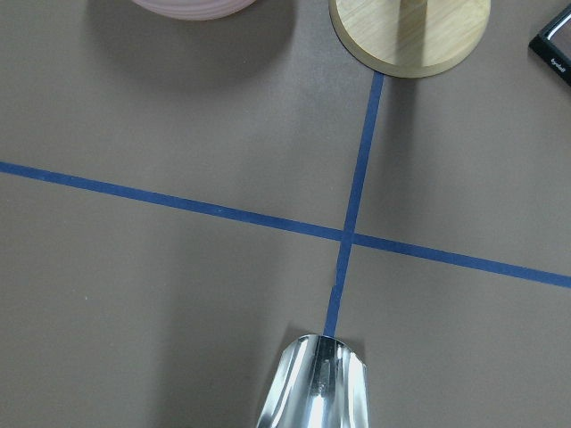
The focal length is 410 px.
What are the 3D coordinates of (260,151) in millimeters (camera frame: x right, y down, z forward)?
(-25, -58, 385)

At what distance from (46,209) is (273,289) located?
22.3cm

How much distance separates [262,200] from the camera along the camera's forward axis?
0.38 metres

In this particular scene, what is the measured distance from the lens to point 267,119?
0.39 m

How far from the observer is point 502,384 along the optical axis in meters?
0.36

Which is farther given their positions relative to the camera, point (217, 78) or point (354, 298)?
point (217, 78)

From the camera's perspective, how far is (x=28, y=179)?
387mm

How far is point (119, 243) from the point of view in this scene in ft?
1.24

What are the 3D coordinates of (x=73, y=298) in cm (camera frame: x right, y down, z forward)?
(-19.3, 7.8, 37.4)

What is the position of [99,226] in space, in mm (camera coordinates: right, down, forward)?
(-173, 12, 381)

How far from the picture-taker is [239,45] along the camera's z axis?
0.40 metres

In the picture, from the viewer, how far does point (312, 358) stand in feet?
1.15

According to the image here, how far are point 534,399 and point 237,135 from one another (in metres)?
0.35

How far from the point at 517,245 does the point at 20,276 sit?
0.45m

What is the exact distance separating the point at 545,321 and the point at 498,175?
0.14 meters

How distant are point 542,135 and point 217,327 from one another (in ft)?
1.14

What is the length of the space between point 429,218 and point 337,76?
0.16 meters

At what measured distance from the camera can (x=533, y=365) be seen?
1.182ft

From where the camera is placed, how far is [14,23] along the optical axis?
40.4 cm
